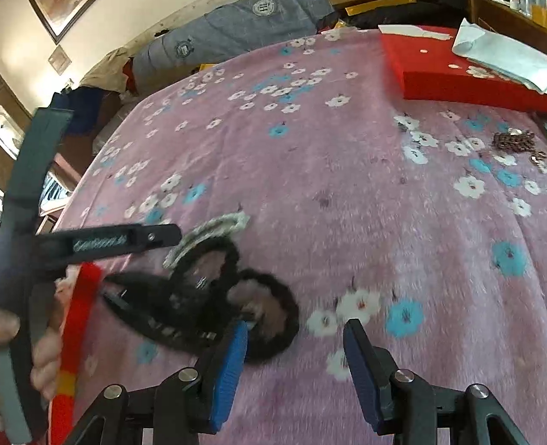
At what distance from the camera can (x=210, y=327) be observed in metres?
0.17

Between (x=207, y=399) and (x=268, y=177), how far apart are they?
19.4 cm

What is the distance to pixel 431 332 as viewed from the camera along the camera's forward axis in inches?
4.67

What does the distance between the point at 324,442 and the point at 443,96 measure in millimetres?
328

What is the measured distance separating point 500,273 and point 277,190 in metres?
0.18

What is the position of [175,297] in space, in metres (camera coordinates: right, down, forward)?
(-0.079, 0.058, 0.193)

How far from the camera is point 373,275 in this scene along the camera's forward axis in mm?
151

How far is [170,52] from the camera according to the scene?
1383 mm

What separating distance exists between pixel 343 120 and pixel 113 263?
0.939 feet

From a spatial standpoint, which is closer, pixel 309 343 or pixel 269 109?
pixel 309 343

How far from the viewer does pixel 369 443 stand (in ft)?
0.31

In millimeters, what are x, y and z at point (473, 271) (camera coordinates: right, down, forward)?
(124, 27, 127)

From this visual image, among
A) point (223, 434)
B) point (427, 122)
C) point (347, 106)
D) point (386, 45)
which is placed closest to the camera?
point (223, 434)

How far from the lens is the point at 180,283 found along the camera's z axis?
19.9 cm

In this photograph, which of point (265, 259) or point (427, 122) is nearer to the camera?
point (265, 259)

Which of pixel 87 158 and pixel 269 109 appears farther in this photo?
pixel 87 158

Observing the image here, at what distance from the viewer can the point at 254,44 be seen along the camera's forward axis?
4.044 ft

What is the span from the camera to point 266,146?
26.1cm

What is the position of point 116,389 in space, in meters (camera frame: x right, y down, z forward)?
(-0.052, 0.051, 0.061)

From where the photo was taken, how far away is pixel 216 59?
1.33 metres

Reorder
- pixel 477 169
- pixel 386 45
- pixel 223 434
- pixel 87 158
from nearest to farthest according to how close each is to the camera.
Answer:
pixel 223 434 < pixel 477 169 < pixel 386 45 < pixel 87 158

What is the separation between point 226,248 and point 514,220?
22.2cm

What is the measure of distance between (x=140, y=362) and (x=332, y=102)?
1.049 feet
